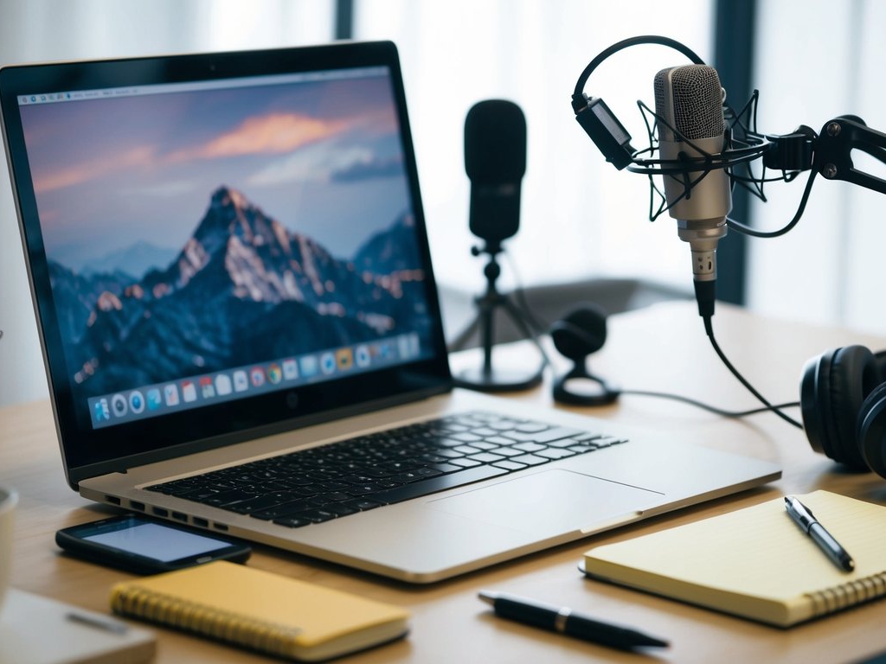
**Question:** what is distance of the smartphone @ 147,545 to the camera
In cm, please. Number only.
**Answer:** 100.1

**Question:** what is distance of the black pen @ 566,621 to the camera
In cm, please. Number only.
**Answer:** 91.6

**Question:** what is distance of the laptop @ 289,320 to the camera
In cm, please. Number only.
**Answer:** 125.3

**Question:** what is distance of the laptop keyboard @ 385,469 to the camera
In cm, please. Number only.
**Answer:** 112.1

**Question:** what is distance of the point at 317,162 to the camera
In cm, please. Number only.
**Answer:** 127.6

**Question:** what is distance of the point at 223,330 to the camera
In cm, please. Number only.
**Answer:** 121.1

